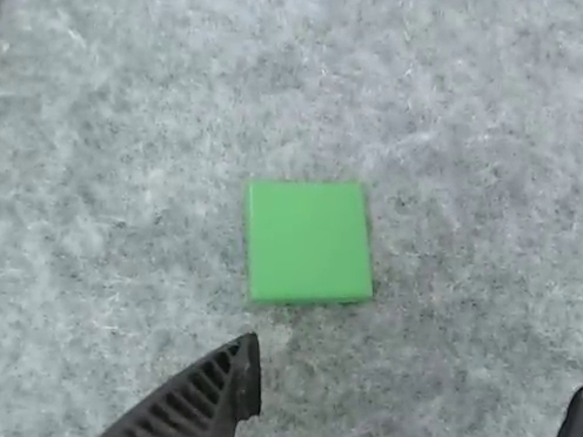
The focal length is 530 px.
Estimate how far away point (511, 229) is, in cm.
18.1
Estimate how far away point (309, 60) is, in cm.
18.4
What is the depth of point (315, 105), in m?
0.18
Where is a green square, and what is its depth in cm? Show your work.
Location: (309, 240)
Edge pixels: (247, 241), (368, 241)
Size in pixels = 368 - 247 = 121 px
Physical size ≈ 3.7 cm
Distance = focal length * physical size / size in pixels = 530 * 3.7 / 121 = 16.2 cm
